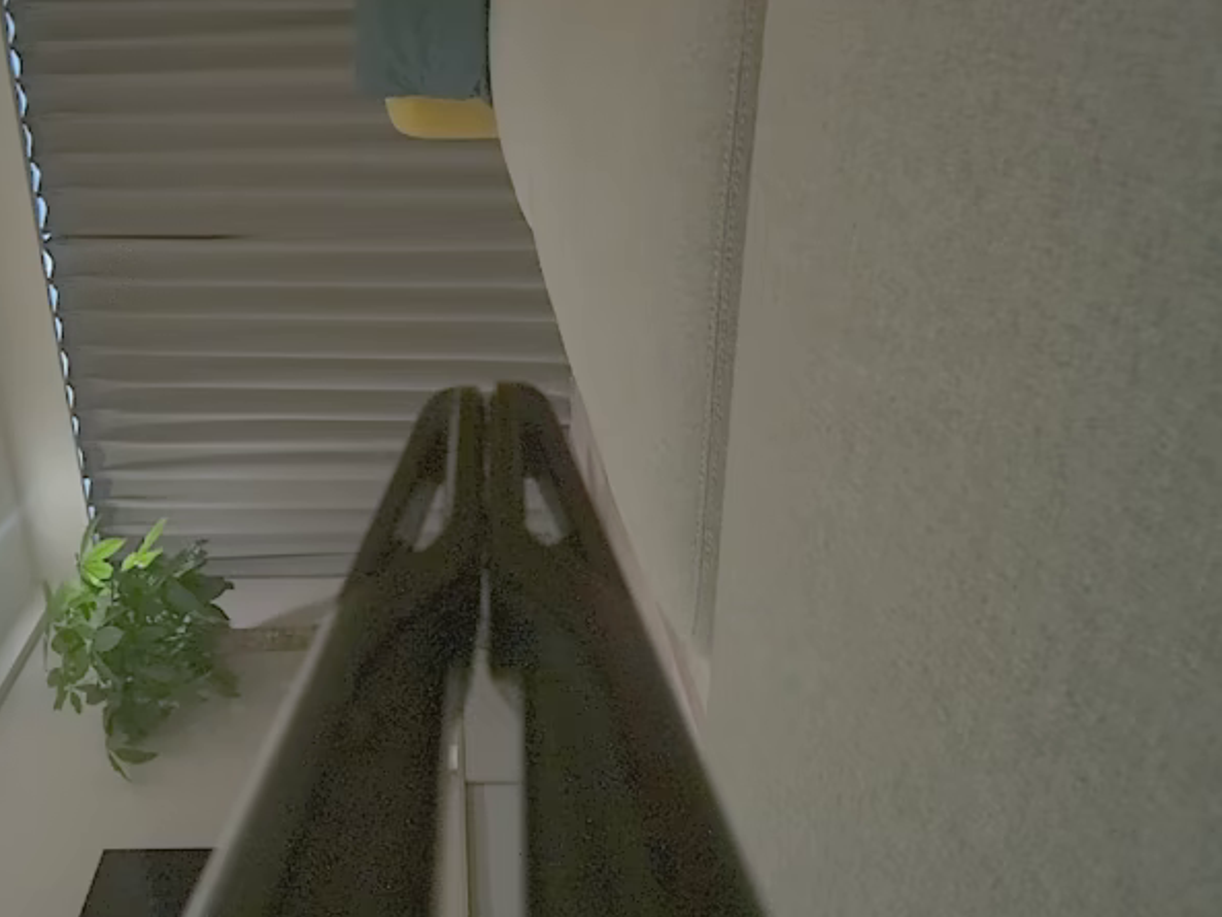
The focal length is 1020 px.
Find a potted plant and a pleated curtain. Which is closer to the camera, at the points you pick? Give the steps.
Potted plant: pixel (137, 635), depth ≈ 365.6 cm
Pleated curtain: pixel (229, 297), depth ≈ 407.4 cm
Comparison: 365.6 < 407.4
Closer: potted plant
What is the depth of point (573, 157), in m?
0.97
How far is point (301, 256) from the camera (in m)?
4.01
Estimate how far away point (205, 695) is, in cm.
377.6
